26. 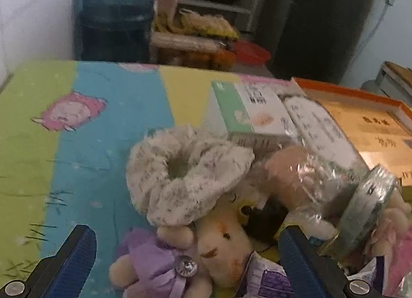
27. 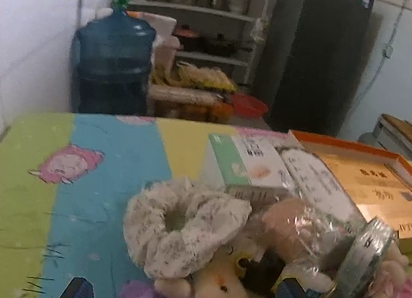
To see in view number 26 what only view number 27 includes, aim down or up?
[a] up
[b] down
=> [a]
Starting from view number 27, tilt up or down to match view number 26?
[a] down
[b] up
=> [a]
